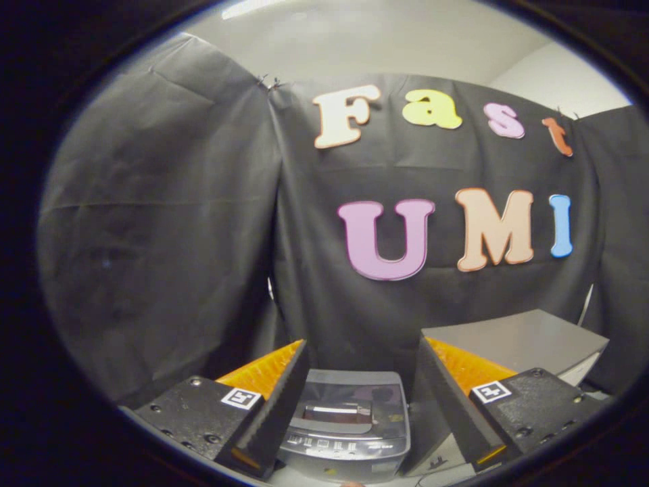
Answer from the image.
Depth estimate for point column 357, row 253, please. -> 49.5 cm.
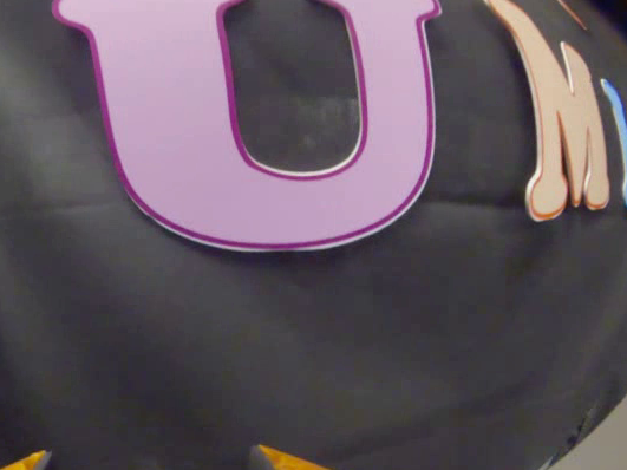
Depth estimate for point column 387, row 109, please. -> 30.6 cm.
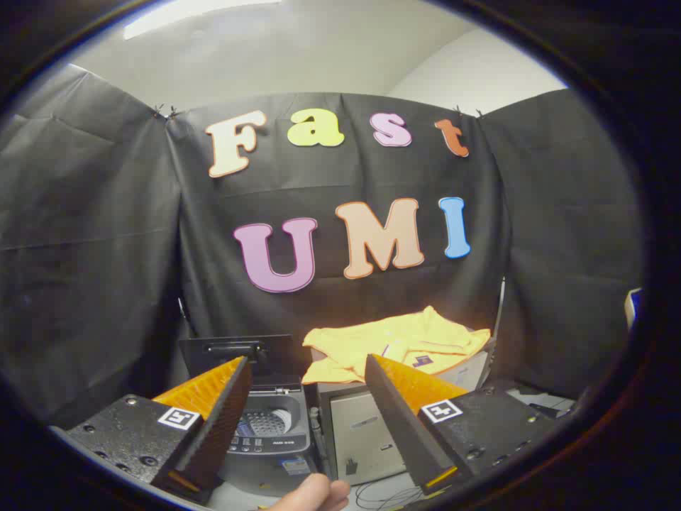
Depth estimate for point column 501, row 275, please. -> 100.9 cm.
